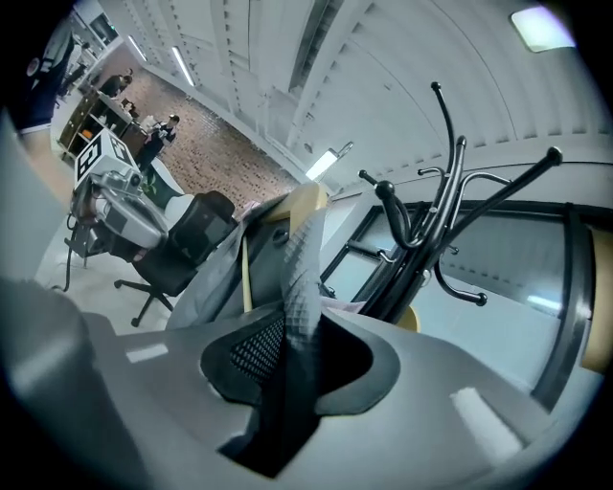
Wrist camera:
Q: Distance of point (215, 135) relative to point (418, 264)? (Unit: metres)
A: ~4.31 m
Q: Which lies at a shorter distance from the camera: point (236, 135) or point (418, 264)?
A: point (418, 264)
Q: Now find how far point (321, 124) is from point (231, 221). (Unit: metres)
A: ~1.97 m
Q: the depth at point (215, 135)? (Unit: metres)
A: ~2.74 m
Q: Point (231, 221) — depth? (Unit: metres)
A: ~1.24 m
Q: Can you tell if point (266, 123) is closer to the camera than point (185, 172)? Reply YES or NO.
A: YES
